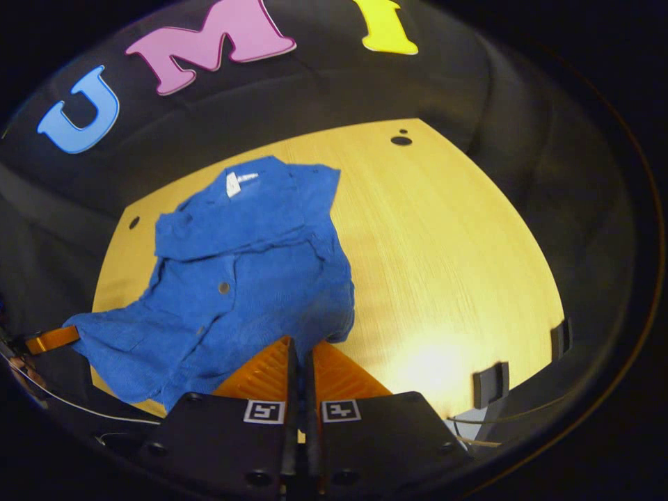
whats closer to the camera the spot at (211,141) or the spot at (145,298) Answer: The spot at (145,298).
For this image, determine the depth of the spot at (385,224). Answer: 0.362 metres.
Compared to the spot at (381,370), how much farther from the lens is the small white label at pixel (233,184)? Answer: 0.236 metres.
